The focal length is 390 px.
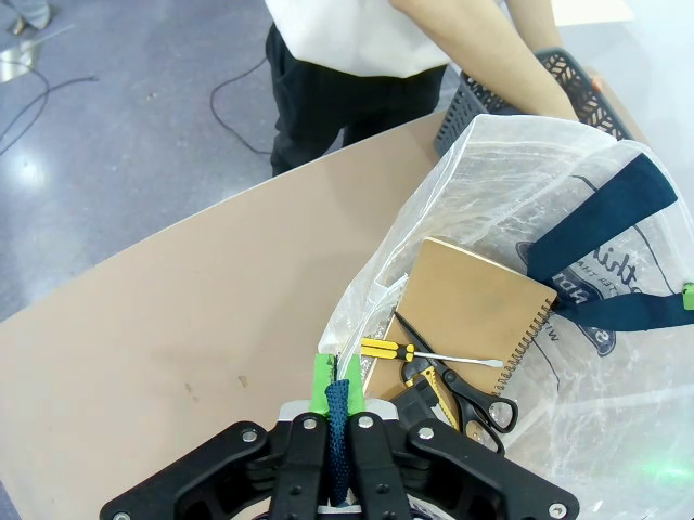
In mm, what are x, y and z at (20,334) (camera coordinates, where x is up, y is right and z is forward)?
(-80, -390, 362)

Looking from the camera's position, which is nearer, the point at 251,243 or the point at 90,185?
the point at 251,243

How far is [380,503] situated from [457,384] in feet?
0.956

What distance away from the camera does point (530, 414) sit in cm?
36.0

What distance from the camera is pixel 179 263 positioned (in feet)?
1.352

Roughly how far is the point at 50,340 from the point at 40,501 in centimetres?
20.6

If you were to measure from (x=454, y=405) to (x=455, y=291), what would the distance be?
4.36 inches

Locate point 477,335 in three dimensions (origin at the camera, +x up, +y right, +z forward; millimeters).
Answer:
(-61, 125, 338)

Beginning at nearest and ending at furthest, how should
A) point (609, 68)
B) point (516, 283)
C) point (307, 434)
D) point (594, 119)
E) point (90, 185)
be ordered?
1. point (307, 434)
2. point (516, 283)
3. point (594, 119)
4. point (609, 68)
5. point (90, 185)

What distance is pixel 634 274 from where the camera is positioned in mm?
229

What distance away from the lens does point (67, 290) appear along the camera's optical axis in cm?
38.6

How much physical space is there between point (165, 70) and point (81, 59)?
0.528 meters

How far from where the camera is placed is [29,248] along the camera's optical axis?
1.213 metres

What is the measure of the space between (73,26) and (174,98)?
988mm

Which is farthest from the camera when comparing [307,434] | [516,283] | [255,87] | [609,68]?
[255,87]

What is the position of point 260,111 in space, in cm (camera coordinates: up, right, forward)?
(63.4, -31.7, 147.7)

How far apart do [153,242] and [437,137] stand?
374mm

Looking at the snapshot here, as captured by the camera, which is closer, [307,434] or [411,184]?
[307,434]

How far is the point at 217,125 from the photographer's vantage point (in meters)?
1.435

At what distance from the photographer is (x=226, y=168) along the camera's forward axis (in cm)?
139.1

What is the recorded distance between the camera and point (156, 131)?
139.7 cm

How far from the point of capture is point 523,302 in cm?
32.1

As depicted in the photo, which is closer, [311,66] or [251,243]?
[251,243]
